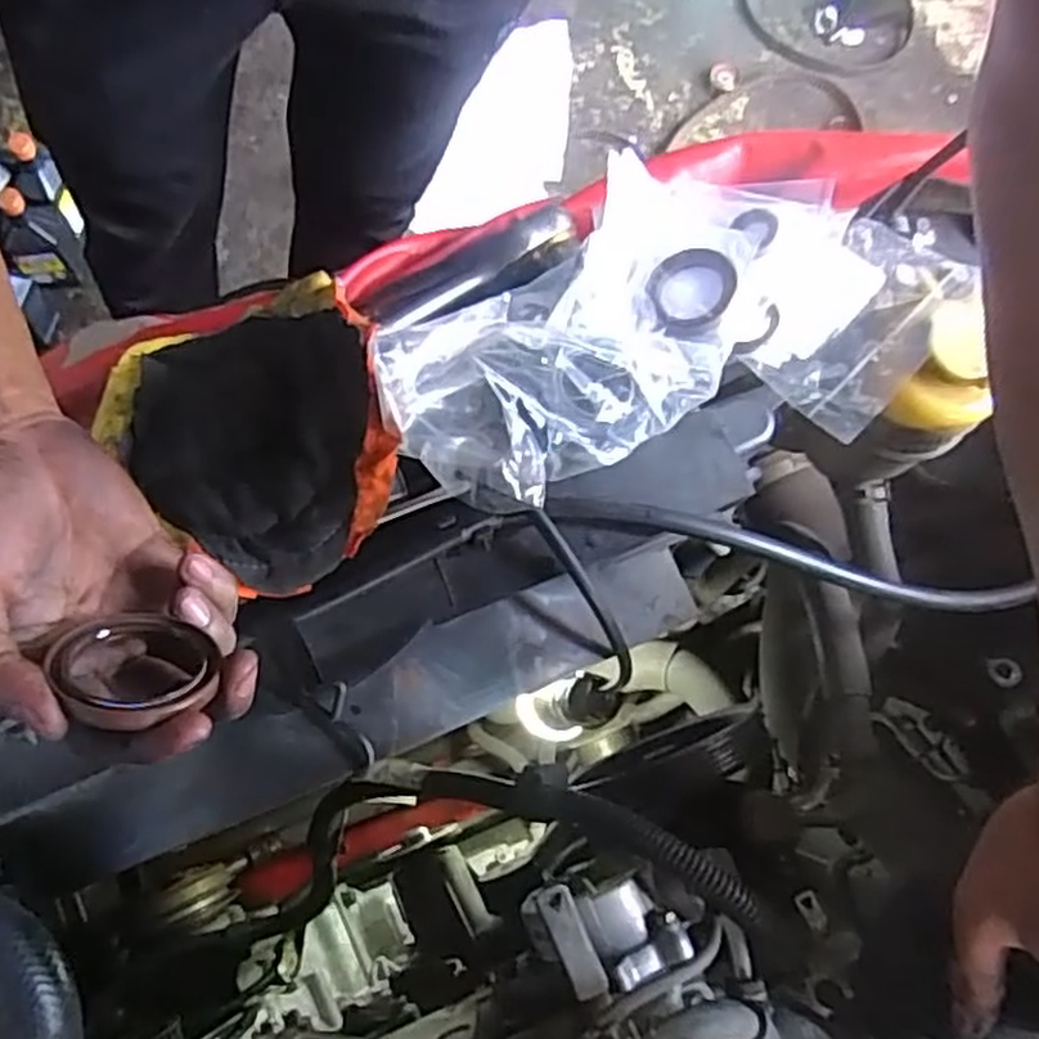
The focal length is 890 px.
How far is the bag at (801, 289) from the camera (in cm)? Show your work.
Edges: (643, 173), (967, 171)
Real span ≈ 17.7 cm
Apparent span = √((967 − 643)² + (173 − 171)²) = 324 px
Depth = focal length × real span ÷ apparent span = 890 × 17.7 ÷ 324 = 48.6 cm
